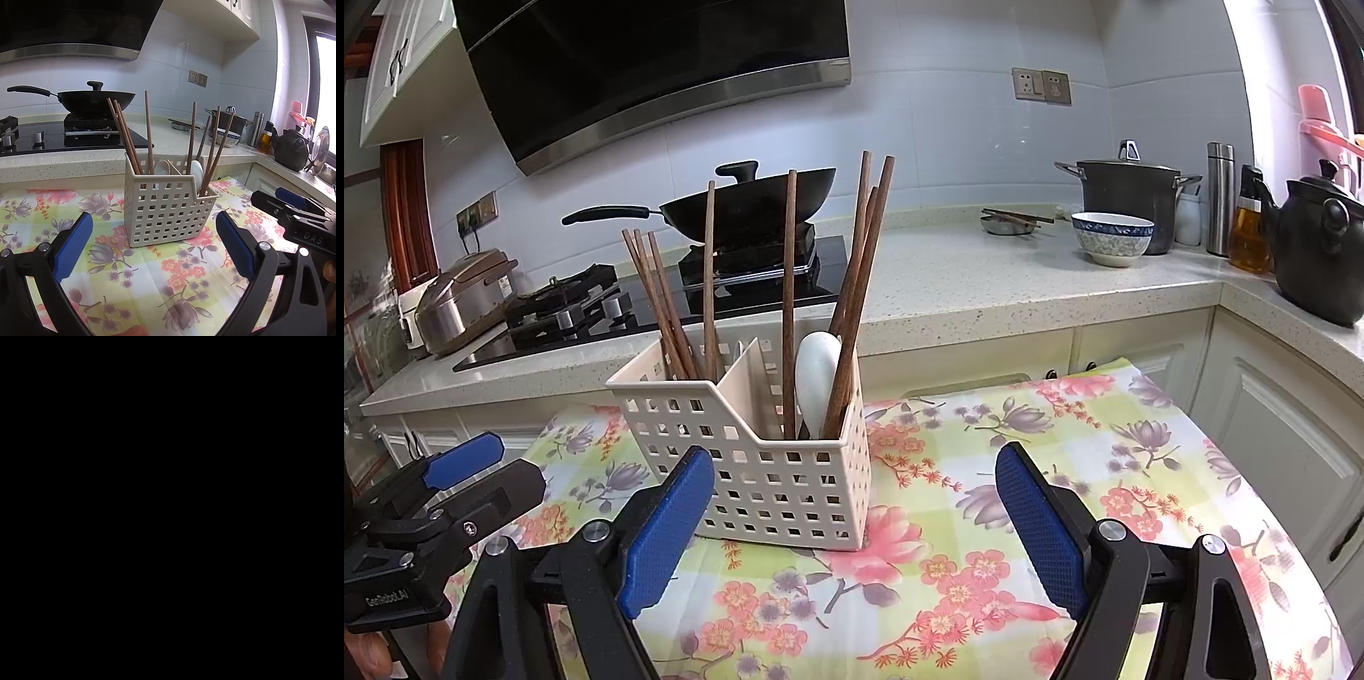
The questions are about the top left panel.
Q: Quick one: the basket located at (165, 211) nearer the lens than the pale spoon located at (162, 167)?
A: Yes.
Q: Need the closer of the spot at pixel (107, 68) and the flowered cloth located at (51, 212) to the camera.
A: Between the spot at pixel (107, 68) and the flowered cloth located at (51, 212), the lens is nearest to the flowered cloth located at (51, 212).
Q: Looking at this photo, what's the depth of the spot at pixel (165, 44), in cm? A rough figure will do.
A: The distance from the camera to the spot at pixel (165, 44) is 81 cm.
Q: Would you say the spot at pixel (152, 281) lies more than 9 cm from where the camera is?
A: Yes.
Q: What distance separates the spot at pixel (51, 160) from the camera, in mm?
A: Measured from the camera, the spot at pixel (51, 160) is 283 mm away.
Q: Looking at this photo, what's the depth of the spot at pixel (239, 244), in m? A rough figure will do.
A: The z-distance from the camera to the spot at pixel (239, 244) is 0.07 m.
